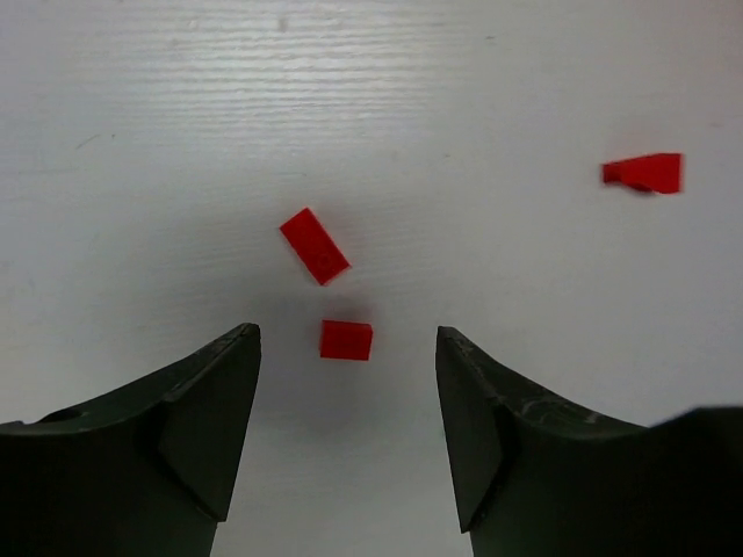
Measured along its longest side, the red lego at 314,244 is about 3 cm.
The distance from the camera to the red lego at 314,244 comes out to 20 cm.
